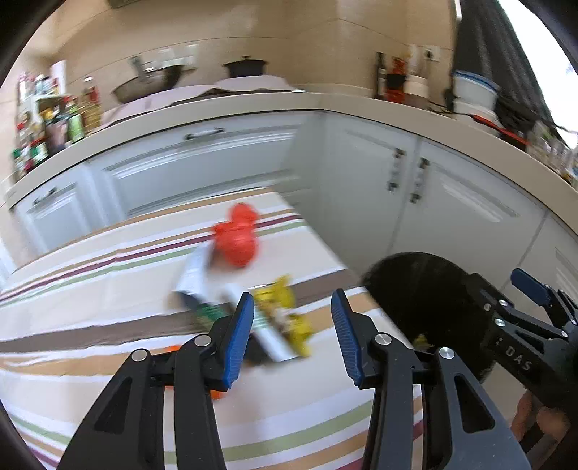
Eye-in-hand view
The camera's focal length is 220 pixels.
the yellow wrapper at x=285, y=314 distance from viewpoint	18 cm
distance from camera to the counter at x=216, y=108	53 cm
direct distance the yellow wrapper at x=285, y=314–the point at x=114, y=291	22 cm
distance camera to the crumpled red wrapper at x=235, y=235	23 cm
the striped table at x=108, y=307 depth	19 cm
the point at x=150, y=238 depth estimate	30 cm
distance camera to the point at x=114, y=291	21 cm
